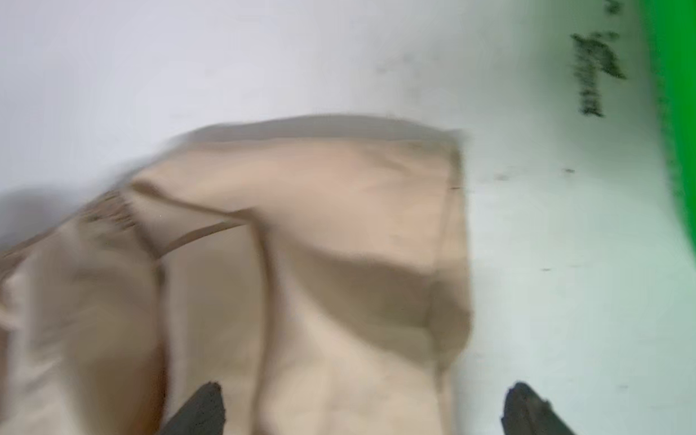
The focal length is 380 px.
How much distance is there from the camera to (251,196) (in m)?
0.259

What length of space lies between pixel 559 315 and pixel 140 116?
1.065ft

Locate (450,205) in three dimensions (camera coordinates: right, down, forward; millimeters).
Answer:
(62, -7, 225)

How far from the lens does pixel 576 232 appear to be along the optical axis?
0.202 metres

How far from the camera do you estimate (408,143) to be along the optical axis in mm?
234

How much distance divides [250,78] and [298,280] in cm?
14.5

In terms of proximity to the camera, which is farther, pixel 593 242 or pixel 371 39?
pixel 371 39

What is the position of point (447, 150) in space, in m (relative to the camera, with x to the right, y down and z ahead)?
(0.061, -0.039, 0.227)

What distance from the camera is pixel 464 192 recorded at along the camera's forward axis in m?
0.223

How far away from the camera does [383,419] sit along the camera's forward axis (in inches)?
8.01

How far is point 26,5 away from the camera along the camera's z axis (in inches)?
14.21

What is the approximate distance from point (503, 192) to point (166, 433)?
0.192 m

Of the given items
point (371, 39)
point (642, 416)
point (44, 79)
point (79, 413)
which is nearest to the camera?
point (79, 413)

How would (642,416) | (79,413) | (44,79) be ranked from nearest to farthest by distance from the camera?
(79,413) < (642,416) < (44,79)

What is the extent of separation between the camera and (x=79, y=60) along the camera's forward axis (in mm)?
334

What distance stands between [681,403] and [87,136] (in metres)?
0.435

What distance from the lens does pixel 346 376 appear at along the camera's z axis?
8.44 inches

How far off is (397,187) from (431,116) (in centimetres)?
4.7

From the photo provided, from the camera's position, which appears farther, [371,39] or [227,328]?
[371,39]

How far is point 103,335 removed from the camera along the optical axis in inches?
7.53

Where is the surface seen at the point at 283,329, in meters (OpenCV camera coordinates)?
(-0.038, 0.062, 0.235)

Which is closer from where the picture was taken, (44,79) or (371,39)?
(371,39)

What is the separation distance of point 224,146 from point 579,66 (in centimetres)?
22.6
